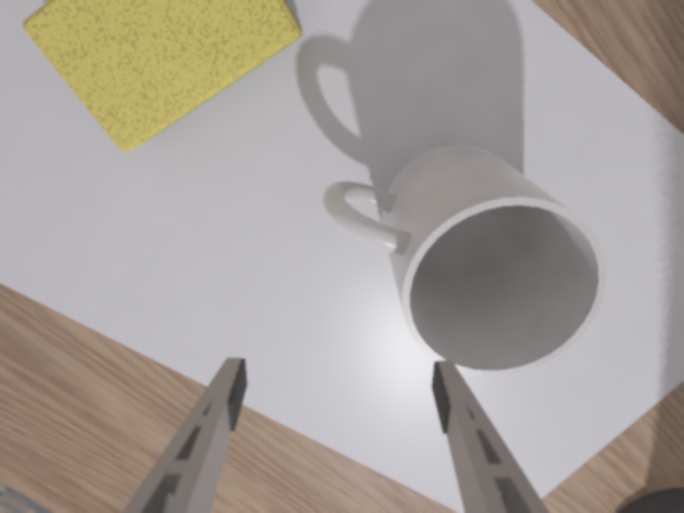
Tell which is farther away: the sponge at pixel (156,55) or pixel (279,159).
Farther: pixel (279,159)
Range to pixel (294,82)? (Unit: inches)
Around 9.5 inches.
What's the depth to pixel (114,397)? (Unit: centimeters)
It's roughly 32.3 centimeters from the lens.
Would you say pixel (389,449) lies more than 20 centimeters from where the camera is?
Yes.
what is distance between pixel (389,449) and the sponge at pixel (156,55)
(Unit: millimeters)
Straight line: 286 millimeters.
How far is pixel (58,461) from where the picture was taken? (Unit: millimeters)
I'd say 347 millimeters.
